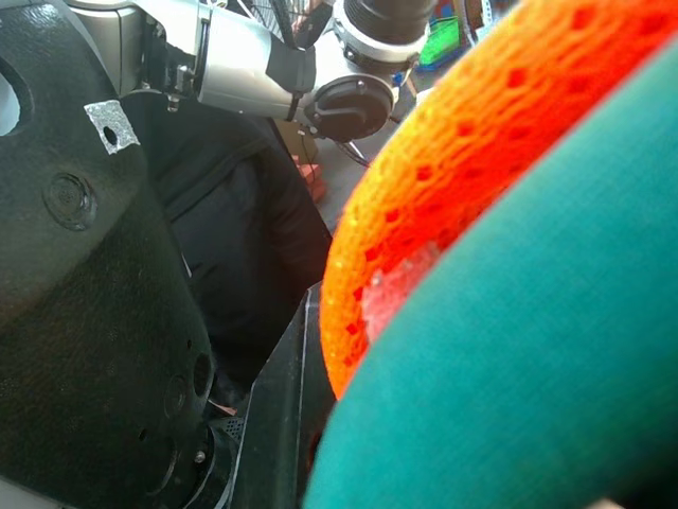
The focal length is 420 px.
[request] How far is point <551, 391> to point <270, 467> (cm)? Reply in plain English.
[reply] 4.1 centimeters
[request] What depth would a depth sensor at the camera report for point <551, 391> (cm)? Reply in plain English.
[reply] About 4.3 centimeters.
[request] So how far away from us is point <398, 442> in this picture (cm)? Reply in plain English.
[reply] 4.8 centimeters.
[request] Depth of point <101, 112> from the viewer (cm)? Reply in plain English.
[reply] Estimated at 20.7 centimeters.
